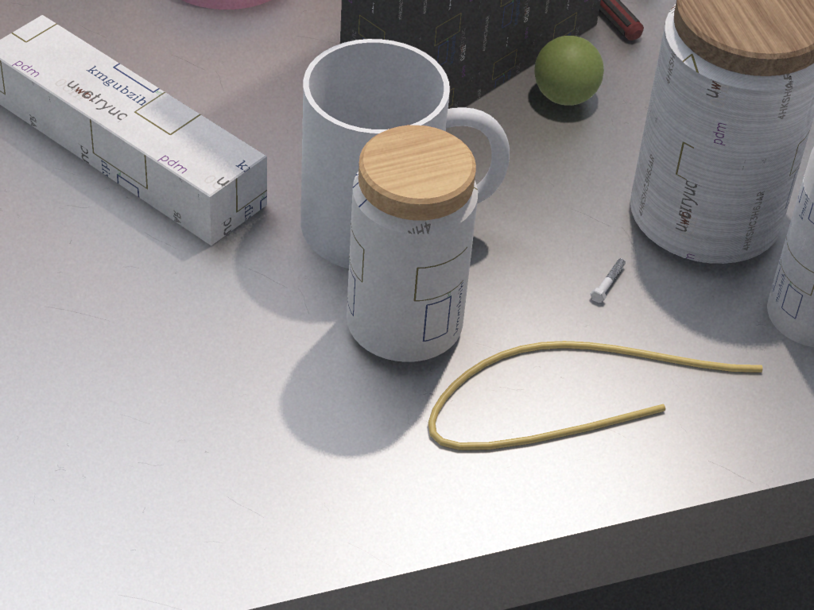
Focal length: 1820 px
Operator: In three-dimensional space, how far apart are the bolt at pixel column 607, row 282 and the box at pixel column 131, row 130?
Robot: 11.2 in
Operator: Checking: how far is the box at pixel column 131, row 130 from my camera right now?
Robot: Its depth is about 40.8 in.
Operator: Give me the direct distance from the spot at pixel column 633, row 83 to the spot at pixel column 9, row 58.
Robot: About 15.2 in.
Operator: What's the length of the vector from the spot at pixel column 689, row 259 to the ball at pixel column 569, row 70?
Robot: About 5.8 in.
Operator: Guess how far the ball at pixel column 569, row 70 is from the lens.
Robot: Around 43.4 in.
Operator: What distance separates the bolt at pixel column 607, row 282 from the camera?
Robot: 40.2 in.
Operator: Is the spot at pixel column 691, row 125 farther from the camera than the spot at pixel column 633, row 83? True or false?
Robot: false
